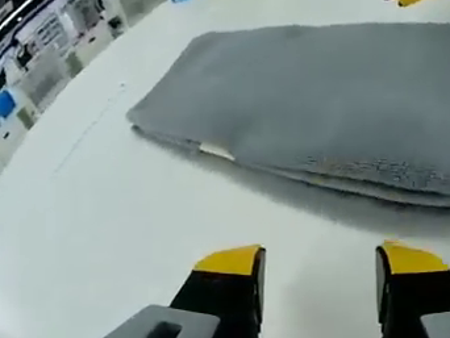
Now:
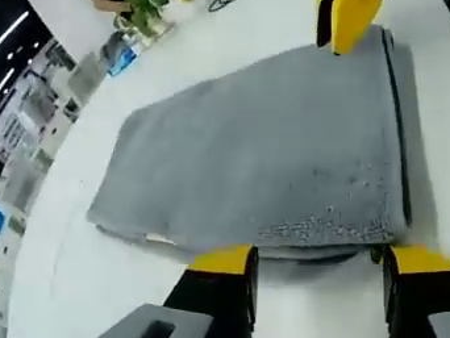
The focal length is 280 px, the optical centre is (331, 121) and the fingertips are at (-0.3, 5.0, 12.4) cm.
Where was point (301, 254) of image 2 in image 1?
[386, 194]
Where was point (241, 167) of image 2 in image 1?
[321, 107]
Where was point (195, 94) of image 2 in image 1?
[282, 32]
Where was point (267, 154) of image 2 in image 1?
[353, 102]
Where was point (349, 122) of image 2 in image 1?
[446, 94]
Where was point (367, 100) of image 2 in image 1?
out of view
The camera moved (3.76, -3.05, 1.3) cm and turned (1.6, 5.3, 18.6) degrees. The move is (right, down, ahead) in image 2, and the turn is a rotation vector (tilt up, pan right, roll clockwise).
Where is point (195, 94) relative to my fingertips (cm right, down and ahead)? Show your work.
In image 1: (282, 32)
Lens distortion: too large to triangulate
Estimated depth ≈ 27.1 cm
Right of the camera ≈ -14.4 cm
Down from the camera ≈ -3.0 cm
Offset = (right, down, depth) - fingertips = (-14.4, -3.0, 27.1) - (-0.3, 5.0, 12.4) = (-14.1, -8.0, 14.7) cm
Would the fingertips close on that exact spot? no
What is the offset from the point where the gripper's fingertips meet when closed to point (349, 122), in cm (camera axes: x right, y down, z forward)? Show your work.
In image 1: (446, 94)
Lens distortion: too large to triangulate
Estimated depth ≈ 16.8 cm
Right of the camera = (x - centre x) · depth / focal length = (349 - 331) · 16.8 / 280 = 1.1 cm
Down from the camera = (y - centre y) · depth / focal length = (122 - 121) · 16.8 / 280 = 0.1 cm
Offset = (right, down, depth) - fingertips = (1.1, 0.1, 16.8) - (-0.3, 5.0, 12.4) = (1.4, -4.9, 4.4) cm
Would the fingertips close on that exact spot? no
